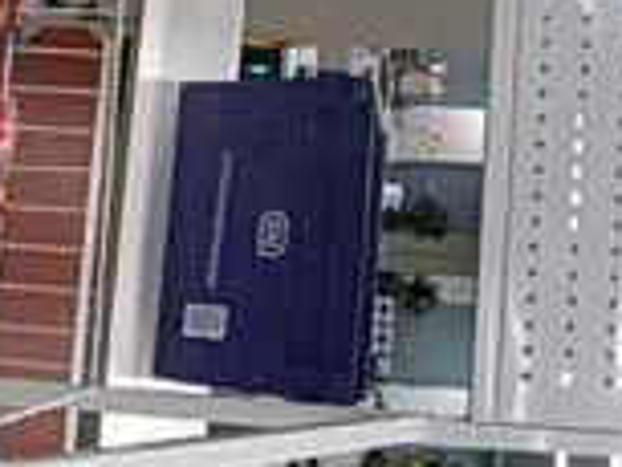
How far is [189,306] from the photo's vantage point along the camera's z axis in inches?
55.73

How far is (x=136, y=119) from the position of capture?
1.309 m

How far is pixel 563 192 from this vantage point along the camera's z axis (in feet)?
1.787

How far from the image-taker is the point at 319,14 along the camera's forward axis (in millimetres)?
2609

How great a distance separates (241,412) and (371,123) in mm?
901

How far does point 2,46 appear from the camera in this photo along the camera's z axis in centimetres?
56.4

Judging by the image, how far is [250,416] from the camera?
1.817 feet

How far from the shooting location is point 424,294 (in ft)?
41.973

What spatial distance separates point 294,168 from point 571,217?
892 mm

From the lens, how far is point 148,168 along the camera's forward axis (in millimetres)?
1360

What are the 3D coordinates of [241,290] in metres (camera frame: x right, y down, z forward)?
(-0.109, 0.090, 1.399)

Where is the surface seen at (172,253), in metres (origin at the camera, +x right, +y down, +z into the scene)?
(-0.225, 0.033, 1.438)

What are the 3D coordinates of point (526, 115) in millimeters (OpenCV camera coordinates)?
(134, -73, 549)

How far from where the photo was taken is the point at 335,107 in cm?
140.9
